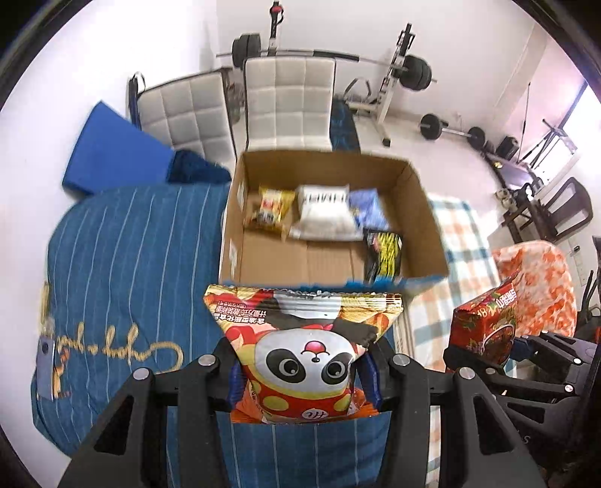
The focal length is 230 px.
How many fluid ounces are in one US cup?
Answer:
8 fluid ounces
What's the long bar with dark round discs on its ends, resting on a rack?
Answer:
A barbell
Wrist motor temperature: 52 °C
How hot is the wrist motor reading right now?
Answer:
The wrist motor is reading 52 °C.
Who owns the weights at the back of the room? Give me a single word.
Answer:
Unknown
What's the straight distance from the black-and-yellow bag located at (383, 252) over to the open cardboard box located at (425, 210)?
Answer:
Somewhere around 0.113 metres.
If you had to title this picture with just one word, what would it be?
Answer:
Snacktime
